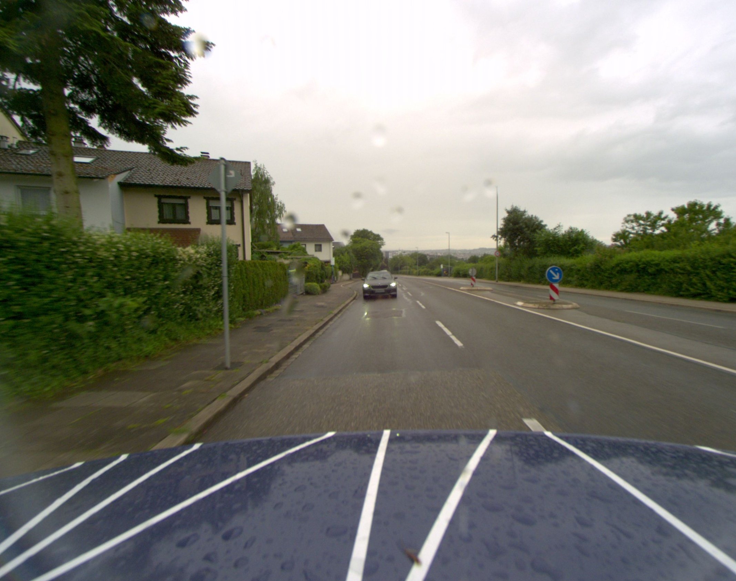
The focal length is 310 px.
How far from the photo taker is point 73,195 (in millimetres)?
9962

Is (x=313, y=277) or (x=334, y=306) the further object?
(x=313, y=277)

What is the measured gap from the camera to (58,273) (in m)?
4.21

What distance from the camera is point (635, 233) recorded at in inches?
914

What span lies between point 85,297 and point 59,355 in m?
0.77

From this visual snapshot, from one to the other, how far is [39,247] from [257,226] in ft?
125

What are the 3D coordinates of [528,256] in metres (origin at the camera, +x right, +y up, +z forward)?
(16.33, 3.51, 30.46)

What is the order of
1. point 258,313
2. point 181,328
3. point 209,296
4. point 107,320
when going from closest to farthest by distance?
point 107,320 < point 181,328 < point 209,296 < point 258,313

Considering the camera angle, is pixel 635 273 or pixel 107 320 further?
pixel 635 273

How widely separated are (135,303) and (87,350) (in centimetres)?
96

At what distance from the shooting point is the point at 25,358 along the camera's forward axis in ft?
12.8

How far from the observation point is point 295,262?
21192 mm

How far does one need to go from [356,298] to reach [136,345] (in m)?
13.2

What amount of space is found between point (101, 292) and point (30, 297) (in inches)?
33.9

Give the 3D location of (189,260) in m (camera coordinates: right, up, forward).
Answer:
(-3.81, 0.66, 6.98)

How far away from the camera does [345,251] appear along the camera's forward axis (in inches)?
2153

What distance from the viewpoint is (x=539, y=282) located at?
2630 centimetres

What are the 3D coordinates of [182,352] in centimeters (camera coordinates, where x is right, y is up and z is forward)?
(-358, -118, 643)

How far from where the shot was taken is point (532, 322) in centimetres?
868

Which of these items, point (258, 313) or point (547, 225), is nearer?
point (258, 313)

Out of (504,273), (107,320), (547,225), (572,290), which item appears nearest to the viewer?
(107,320)

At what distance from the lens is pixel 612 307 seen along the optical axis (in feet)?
39.9

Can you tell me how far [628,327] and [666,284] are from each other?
385 inches
